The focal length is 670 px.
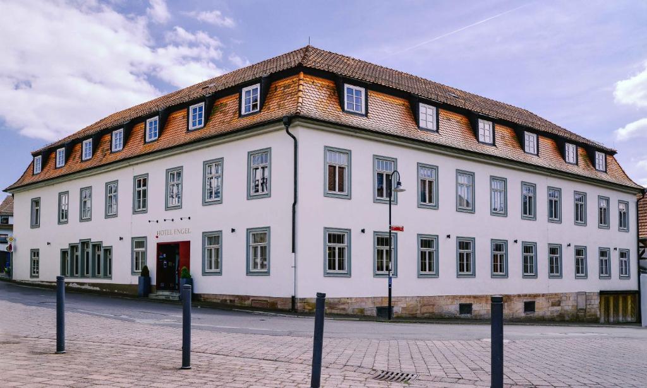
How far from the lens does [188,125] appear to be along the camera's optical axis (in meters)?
28.1

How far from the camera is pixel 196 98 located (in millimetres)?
27828

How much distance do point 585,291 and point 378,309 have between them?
53.8 ft

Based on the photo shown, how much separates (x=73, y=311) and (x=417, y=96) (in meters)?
15.9

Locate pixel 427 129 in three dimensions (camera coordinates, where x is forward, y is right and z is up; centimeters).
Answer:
(2762, 431, 270)

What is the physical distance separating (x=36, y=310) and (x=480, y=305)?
60.4 feet

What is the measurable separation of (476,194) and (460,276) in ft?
12.5

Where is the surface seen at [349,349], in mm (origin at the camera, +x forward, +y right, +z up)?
(10703, 422, -2499)

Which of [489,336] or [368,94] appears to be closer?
[489,336]

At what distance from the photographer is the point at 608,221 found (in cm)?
3791

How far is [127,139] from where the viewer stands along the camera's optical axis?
105ft

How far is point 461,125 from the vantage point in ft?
97.2

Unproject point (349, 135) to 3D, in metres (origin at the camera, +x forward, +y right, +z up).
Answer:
(24.27, 0.96, 2.14)

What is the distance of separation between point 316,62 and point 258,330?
45.1 feet

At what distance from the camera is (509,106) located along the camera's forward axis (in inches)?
1537

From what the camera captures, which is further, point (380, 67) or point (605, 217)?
point (605, 217)

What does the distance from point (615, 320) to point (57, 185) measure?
32.1m

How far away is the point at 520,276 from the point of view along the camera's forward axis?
3161cm

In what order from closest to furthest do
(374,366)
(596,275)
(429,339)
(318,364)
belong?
(318,364) < (374,366) < (429,339) < (596,275)

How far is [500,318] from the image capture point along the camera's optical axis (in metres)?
5.66

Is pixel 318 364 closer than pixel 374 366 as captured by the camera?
Yes

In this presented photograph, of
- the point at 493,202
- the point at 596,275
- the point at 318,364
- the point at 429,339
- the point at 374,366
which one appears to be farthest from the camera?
the point at 596,275

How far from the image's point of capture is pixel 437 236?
27.4m
